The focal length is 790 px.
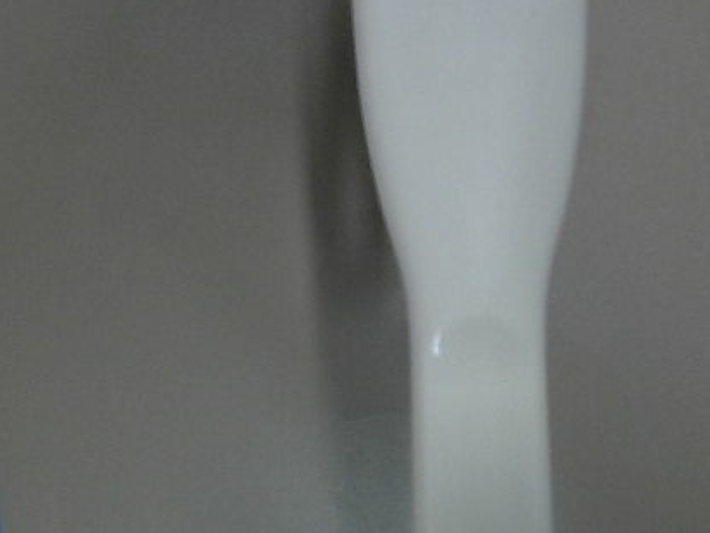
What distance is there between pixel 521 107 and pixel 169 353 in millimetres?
218

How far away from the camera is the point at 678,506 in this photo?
1.055 ft

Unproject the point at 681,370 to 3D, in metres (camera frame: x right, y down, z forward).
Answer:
(0.129, 0.041, 0.306)

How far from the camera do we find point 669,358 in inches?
12.00

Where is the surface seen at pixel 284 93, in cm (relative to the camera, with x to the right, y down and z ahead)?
(-2.5, -6.2, 28.5)

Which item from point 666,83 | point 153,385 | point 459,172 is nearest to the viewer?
point 459,172

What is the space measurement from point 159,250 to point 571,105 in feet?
0.667

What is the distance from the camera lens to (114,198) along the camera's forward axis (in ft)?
0.969

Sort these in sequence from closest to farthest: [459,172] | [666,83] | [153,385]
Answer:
[459,172], [666,83], [153,385]

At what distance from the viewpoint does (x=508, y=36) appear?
4.79 inches

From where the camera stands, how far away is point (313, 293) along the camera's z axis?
11.95 inches

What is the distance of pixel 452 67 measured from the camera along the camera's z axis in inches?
4.83

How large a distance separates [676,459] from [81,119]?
0.264m

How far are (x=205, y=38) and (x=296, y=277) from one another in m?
0.092

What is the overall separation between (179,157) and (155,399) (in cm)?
9.5

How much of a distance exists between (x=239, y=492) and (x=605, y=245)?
0.572 feet

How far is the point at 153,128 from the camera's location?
0.289 m

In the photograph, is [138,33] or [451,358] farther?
[138,33]

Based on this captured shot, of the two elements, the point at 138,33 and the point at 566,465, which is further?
the point at 566,465

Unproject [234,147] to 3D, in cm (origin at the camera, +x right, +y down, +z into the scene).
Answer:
(-4.3, -4.3, 29.0)

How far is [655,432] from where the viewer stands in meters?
0.313

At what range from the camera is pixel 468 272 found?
12.6cm

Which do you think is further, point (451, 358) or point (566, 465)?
point (566, 465)
